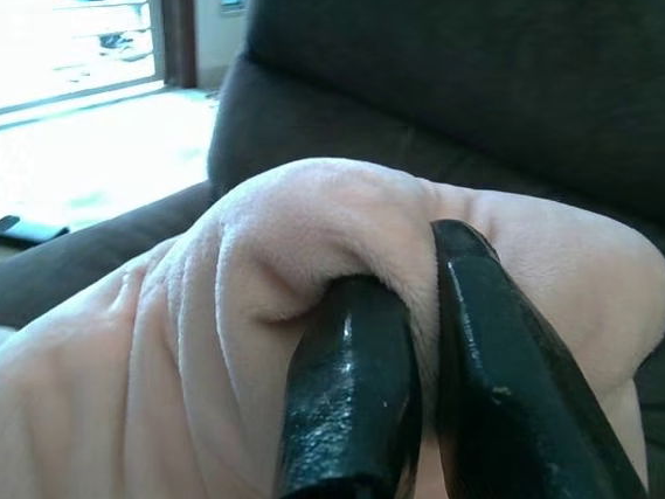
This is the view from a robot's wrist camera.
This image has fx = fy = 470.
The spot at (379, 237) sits 7.1 centimetres from the camera.
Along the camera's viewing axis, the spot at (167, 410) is 10.2 centimetres out.
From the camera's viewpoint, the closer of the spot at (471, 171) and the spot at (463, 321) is the spot at (463, 321).
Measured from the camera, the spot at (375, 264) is 6.9 centimetres away.
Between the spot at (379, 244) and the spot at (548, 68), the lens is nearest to the spot at (379, 244).
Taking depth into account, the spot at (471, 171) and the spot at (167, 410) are 43.0 centimetres apart.
